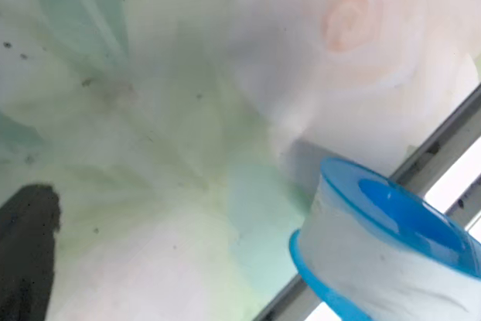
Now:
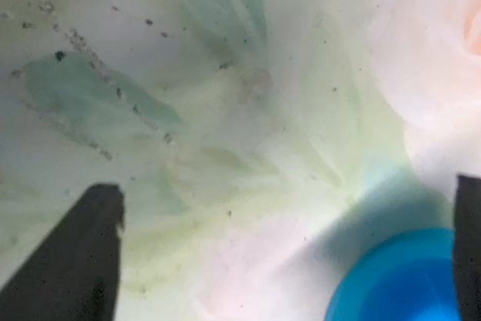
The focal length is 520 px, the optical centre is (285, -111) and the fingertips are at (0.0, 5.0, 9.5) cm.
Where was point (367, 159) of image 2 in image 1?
[233, 161]
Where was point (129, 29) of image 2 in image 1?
out of view
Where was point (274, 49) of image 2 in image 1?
[137, 61]
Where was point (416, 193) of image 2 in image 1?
[281, 188]
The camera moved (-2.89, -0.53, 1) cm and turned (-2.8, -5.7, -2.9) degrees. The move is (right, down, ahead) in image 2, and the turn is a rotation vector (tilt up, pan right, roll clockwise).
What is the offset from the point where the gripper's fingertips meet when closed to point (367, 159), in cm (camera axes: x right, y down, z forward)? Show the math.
Match in image 1: (233, 161)
Lens distortion: small
With the camera's turn undone = (233, 161) rotated by (2.8, 5.7, 2.9) degrees = (273, 126)
Parallax in x = 273 - 367 = -94 px
Pixels from centre = 273 - 285 = -12 px
Depth = (focal length · move right - pixels from centre · move ahead) / parallax = (520 · (-2.89) - (-12) · 1) / (-94) = (-1502.8 - (-12)) / (-94) = -1490.8 / (-94) = 15.9 cm
Right of the camera ≈ 2.5 cm
Down from the camera ≈ 7.7 cm
From the fingertips = (right, down, depth) - fingertips = (2.5, 7.7, 15.9) - (0.0, 5.0, 9.5) = (2.5, 2.7, 6.4) cm
Between the fingers? no
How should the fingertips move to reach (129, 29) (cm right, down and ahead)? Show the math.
Match in image 1: out of view, so can't triangulate
Estimated depth ≈ 15.6 cm
Right of the camera ≈ -4.7 cm
Down from the camera ≈ 3.9 cm
From the fingertips = (right, down, depth) - fingertips = (-4.7, 3.9, 15.6) - (0.0, 5.0, 9.5) = (-4.7, -1.1, 6.1) cm
Between the fingers? no
